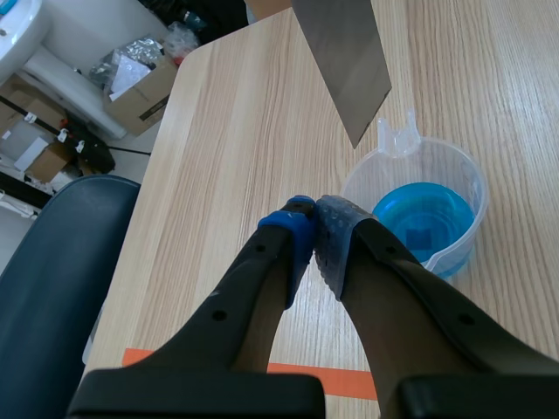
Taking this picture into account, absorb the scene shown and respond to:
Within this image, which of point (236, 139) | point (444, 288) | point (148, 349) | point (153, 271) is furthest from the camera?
point (236, 139)

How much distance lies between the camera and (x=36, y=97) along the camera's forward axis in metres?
1.807

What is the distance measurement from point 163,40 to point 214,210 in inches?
74.37

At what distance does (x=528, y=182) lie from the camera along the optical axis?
27.3 cm

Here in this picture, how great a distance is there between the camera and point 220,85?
544mm

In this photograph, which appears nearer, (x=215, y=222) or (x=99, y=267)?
(x=215, y=222)

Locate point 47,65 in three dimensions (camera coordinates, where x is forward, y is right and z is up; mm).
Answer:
(1737, -1201, 772)

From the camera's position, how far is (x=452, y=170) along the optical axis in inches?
9.41

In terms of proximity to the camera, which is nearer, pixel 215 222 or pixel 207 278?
pixel 207 278

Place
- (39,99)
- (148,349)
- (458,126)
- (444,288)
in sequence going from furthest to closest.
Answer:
1. (39,99)
2. (148,349)
3. (458,126)
4. (444,288)

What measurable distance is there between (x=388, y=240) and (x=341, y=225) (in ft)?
0.058

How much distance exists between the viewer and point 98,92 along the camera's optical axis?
1915 millimetres

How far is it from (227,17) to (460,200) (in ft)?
6.196

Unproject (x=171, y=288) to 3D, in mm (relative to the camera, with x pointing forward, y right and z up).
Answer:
(404, -131, -86)

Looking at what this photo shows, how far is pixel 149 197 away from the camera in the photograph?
0.500 meters

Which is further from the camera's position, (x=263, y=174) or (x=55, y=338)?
(x=55, y=338)

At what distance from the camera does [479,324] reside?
0.067m

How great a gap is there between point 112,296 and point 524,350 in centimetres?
47.4

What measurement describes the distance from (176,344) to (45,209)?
0.530 meters

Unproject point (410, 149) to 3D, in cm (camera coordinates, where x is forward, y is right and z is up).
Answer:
(24.8, 9.2, 4.8)

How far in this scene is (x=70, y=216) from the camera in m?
0.485

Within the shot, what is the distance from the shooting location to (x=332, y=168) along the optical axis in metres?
0.371

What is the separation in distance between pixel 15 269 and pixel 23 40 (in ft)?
5.500
